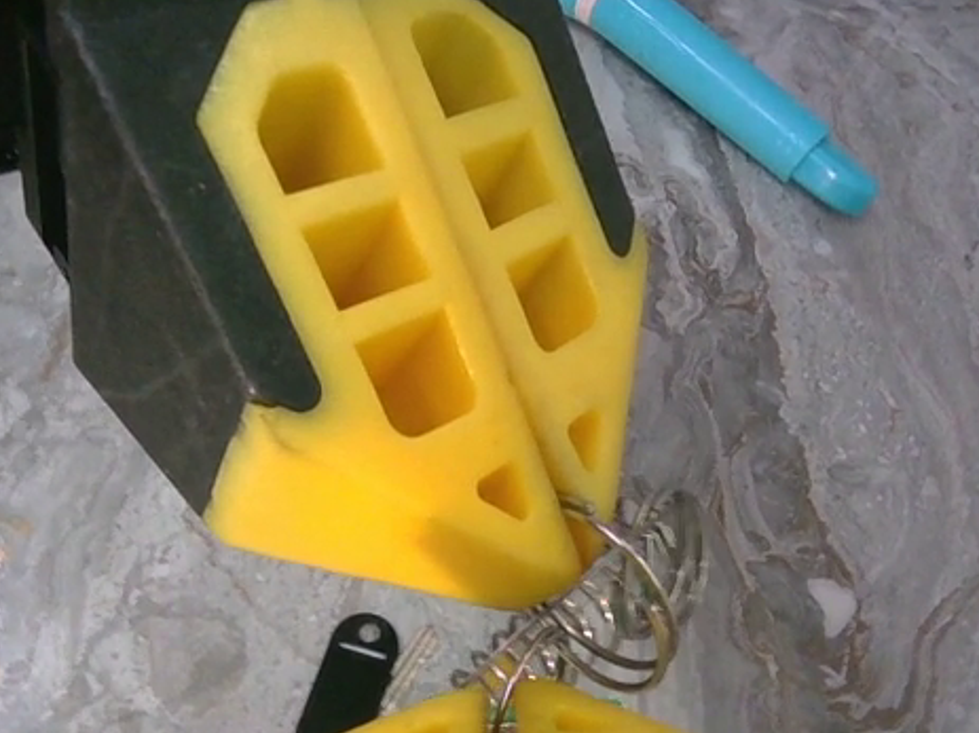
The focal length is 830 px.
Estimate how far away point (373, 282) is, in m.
0.082
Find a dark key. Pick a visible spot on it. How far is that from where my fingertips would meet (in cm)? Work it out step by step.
Where the fingertips would meet: at (502, 725), depth ≈ 9.3 cm
Dark key: at (345, 672), depth ≈ 25.1 cm
Forward = object depth − fingertip depth = 25.1 − 9.3 = 15.8 cm
Right of the fingertips ≈ -4.6 cm
Down from the fingertips ≈ 4.4 cm
Straight-line distance = √(forward² + right² + down²) = √(15.8² + (-4.6)² + 4.4²) = 17.0 cm
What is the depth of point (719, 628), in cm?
28.5
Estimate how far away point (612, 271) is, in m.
0.091
